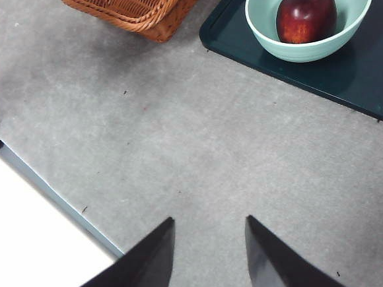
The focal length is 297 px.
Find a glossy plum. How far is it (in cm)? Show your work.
Position in the image: (306, 19)
Endpoints: (277, 20), (335, 20)
Size in the image = 335 - 277 = 58 px
True size: about 5.7 cm
Distance = focal length * true size / size in the image = 297 * 5.7 / 58 = 29.2 cm
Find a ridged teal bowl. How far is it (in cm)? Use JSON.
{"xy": [302, 51], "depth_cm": 28.3}
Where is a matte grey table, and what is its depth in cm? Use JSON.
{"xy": [191, 163], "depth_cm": 33.0}
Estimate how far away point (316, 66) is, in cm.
32.8
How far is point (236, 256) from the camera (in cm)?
28.2
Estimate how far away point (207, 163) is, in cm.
32.5
